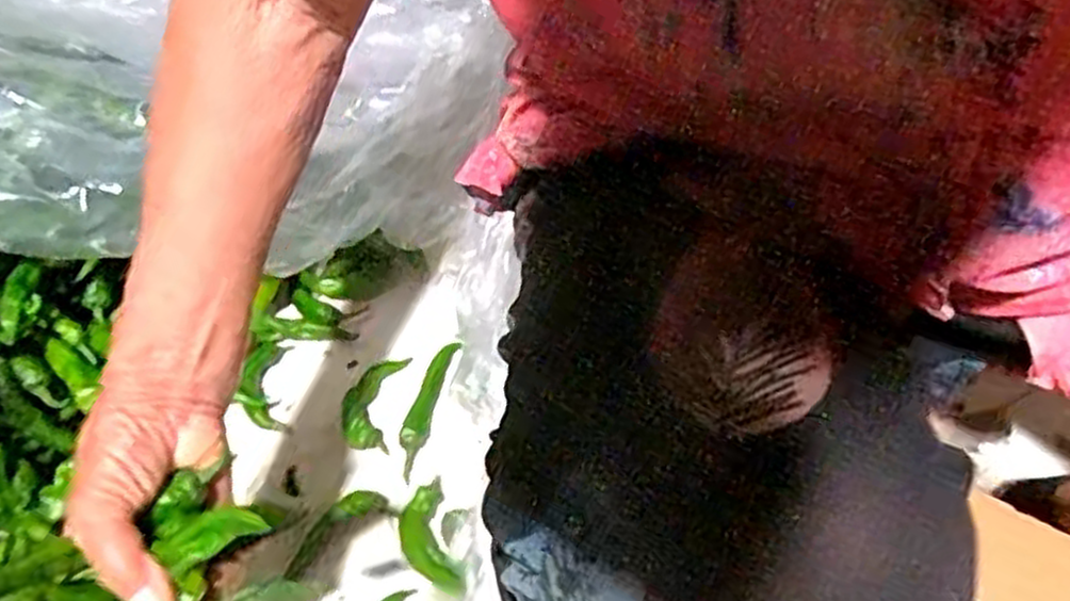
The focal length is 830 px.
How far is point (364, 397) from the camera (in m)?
0.64
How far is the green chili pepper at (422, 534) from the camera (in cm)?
58.0
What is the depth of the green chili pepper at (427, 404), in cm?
64.7
